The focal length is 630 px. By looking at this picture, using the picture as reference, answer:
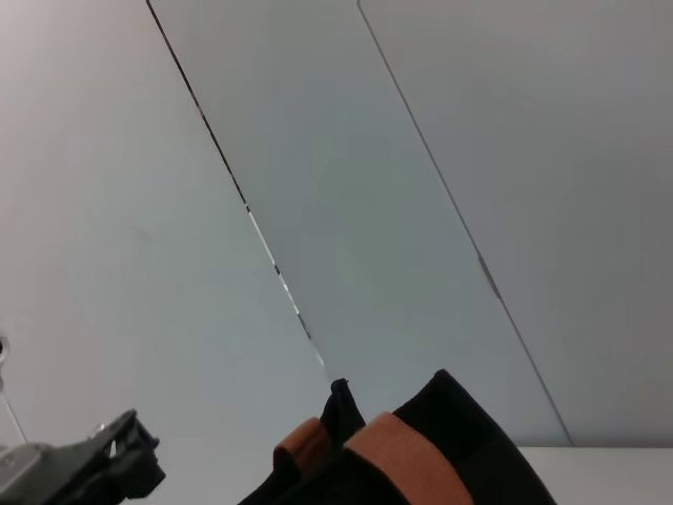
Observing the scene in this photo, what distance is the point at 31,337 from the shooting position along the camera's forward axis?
29.07 inches

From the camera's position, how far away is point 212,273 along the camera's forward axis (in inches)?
33.97

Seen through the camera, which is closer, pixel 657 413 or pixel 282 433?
pixel 657 413

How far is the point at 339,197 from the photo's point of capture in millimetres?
747

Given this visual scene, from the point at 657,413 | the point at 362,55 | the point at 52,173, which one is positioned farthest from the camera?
the point at 52,173

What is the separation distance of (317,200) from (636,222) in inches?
15.07

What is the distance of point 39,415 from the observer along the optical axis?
724 mm

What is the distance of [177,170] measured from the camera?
87.7cm

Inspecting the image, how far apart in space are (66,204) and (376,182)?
39.1 cm

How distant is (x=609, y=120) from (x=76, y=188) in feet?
2.04

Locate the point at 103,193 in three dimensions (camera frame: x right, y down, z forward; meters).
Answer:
(-0.306, -0.078, 0.818)

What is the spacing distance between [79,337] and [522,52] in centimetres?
58.1

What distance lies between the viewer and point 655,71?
0.46m

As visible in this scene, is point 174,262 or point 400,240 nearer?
point 400,240

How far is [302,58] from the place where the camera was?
71.8 cm

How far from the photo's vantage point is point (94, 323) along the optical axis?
77.5 centimetres

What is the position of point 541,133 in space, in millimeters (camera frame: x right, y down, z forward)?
(166, -102, 538)

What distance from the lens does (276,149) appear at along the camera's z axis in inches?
31.91

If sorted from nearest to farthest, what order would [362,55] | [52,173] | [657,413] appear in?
1. [657,413]
2. [362,55]
3. [52,173]

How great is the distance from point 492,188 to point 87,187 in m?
0.51

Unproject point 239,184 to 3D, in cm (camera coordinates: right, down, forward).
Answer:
(-14.6, -9.8, 89.5)

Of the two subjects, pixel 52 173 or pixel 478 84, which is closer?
pixel 478 84

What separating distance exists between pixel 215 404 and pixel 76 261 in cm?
24.7
